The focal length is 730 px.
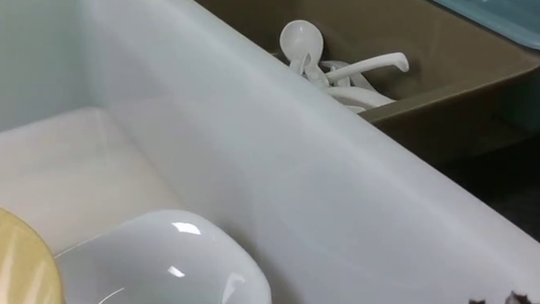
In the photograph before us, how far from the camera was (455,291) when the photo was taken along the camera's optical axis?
11.34 inches

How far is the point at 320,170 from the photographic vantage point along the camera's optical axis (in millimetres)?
355

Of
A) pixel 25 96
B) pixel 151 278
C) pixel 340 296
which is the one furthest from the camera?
pixel 25 96

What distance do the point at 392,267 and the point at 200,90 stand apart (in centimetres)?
19.0

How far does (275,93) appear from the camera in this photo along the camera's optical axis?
1.243ft

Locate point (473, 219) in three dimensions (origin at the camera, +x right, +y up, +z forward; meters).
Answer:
(0.077, -0.026, 0.284)

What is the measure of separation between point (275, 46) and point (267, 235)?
0.371m

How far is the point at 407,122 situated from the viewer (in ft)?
1.619

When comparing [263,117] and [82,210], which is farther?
[82,210]

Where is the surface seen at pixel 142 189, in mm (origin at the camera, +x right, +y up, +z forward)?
(-101, -30, 570)

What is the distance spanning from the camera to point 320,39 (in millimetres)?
725

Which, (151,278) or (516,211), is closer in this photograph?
(151,278)

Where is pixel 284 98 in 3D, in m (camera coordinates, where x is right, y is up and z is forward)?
(0.007, 0.027, 0.372)

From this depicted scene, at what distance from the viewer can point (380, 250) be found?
1.074 feet

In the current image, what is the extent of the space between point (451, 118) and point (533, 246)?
0.859 ft

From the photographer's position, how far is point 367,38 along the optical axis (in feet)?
2.252

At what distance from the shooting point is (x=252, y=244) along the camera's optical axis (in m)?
0.454

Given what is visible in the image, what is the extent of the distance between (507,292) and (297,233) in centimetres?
14.7

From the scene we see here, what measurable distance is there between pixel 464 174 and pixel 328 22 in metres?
0.231

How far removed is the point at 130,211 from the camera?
0.548 m

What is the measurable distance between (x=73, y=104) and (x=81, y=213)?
0.161 m

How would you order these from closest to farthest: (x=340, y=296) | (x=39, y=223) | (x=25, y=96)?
(x=340, y=296)
(x=39, y=223)
(x=25, y=96)
